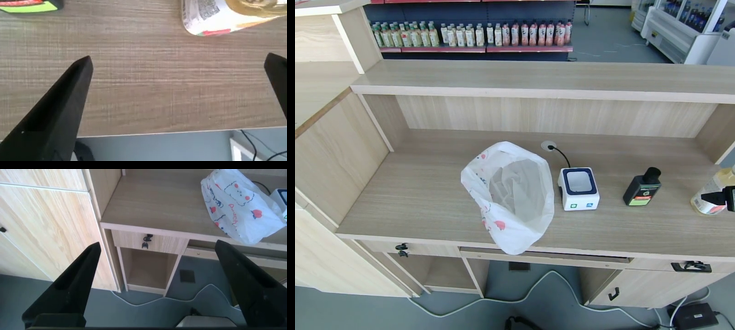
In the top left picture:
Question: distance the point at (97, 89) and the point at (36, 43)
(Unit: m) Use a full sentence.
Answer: The point at (36, 43) lies at a distance from the point at (97, 89) of about 0.083 m.

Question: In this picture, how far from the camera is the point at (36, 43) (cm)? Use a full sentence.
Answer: Seen from the camera, the point at (36, 43) lies at a depth of 24.5 cm.

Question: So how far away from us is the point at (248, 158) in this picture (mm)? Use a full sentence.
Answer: From the lens, the point at (248, 158) is about 1031 mm away.

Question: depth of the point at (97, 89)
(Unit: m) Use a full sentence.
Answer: From the viewpoint of this photo, the point at (97, 89) is 0.252 m away.

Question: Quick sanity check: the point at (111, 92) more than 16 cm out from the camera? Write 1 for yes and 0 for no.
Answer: 1

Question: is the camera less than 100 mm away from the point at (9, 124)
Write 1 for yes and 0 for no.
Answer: 0

